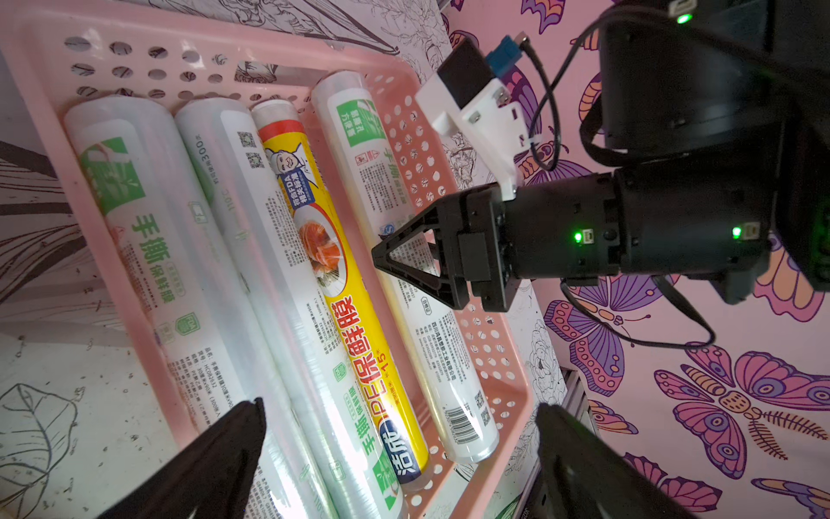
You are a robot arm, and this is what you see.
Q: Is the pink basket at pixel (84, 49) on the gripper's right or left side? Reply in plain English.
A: Relative to the gripper, the pink basket at pixel (84, 49) is on the left.
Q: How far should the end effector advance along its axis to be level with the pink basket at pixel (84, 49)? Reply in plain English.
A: The along-axis distance from the fingertips to the pink basket at pixel (84, 49) works out to 3.7 in.
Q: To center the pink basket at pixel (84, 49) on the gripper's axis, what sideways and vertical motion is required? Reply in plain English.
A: Aligning the claw with the pink basket at pixel (84, 49) in the tool frame takes 5.6 in to the left and 4.2 in up.
